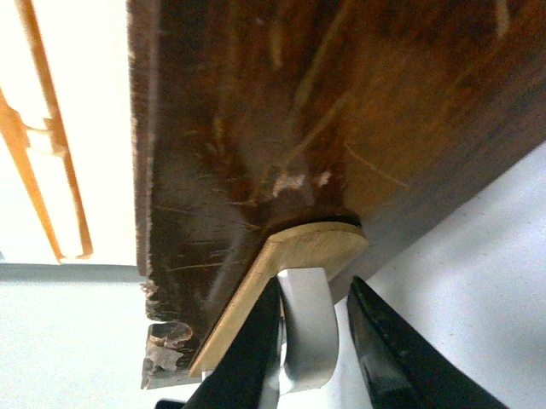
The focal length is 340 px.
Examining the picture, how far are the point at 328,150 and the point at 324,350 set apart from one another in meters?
0.05

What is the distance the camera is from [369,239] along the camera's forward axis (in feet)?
0.33

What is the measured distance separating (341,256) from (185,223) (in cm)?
4.3

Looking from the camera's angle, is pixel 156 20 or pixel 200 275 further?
pixel 200 275

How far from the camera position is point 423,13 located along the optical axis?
48mm

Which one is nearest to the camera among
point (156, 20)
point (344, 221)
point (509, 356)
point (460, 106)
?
point (156, 20)

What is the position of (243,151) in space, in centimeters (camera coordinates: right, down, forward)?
(-0.6, -1.1, 6.3)

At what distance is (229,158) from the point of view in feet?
0.21

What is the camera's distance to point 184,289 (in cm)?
10.7

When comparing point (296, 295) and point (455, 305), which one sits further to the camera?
point (455, 305)

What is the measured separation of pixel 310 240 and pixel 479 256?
5.41 inches

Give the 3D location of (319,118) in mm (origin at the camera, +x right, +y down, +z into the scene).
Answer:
(8, -16, 60)

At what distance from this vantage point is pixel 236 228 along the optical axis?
0.268 ft

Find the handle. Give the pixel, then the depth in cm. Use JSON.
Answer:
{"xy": [306, 328], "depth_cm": 8.9}

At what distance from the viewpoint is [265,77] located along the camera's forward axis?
52 millimetres

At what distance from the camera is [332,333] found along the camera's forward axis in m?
0.09

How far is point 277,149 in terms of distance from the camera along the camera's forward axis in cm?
6.4
